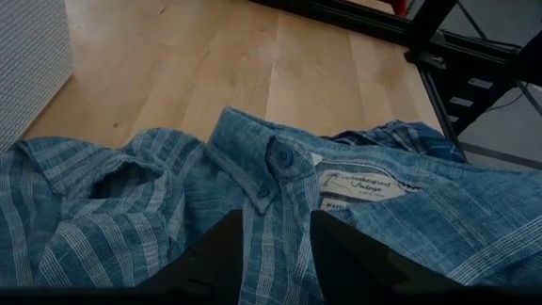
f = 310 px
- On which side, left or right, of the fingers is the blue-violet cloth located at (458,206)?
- That's right.
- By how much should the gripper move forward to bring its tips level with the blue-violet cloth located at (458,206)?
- Around 3.7 cm forward.
